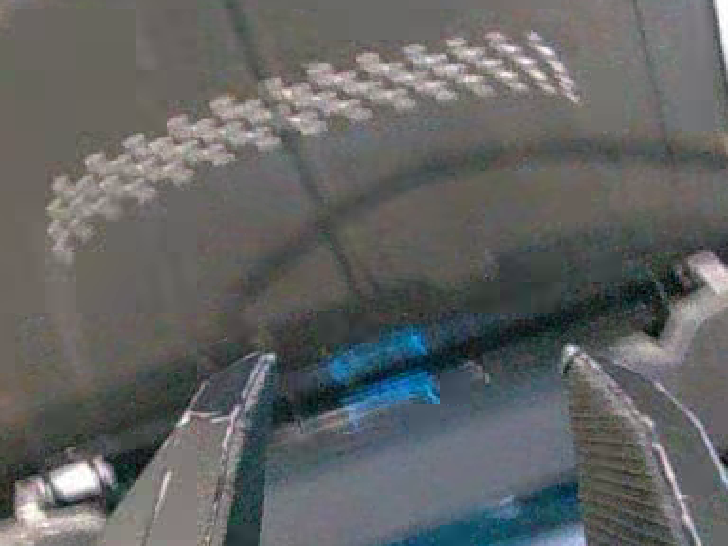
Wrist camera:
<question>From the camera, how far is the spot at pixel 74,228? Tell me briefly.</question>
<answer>Depth: 0.347 m.</answer>
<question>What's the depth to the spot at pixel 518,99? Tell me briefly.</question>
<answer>Roughly 0.373 m from the viewpoint.</answer>
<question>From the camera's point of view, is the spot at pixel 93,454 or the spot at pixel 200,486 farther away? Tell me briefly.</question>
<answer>The spot at pixel 93,454 is further.</answer>
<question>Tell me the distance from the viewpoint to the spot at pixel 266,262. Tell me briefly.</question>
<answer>0.371 m or so.</answer>
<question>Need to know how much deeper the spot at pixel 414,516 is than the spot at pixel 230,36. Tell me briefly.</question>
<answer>The gap is 0.068 m.</answer>
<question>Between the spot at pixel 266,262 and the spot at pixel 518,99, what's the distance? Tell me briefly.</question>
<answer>I'd say 0.144 m.</answer>
